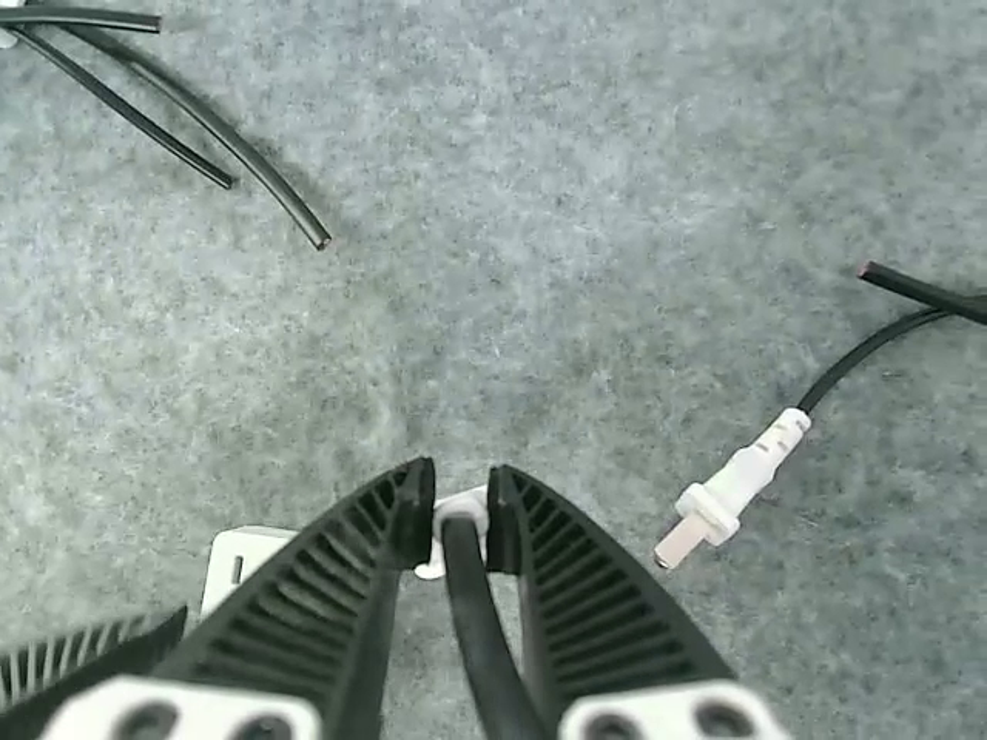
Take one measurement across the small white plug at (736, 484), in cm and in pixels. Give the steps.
Physical span ≈ 5.4 cm
Opposite edges: (658, 563), (806, 415)
Span in pixels = sqrt((806 - 658)^2 + (563 - 415)^2) = 209 px
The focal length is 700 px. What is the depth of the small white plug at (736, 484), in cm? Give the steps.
Depth = focal length * physical span / span in pixels = 700 * 5.4 / 209 = 18.1 cm
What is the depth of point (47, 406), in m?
0.213
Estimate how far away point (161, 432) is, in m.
0.207
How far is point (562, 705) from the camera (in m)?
0.079
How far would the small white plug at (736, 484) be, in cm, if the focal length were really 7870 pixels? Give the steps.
Depth = focal length * physical span / span in pixels = 7870 * 5.4 / 209 = 203.3 cm
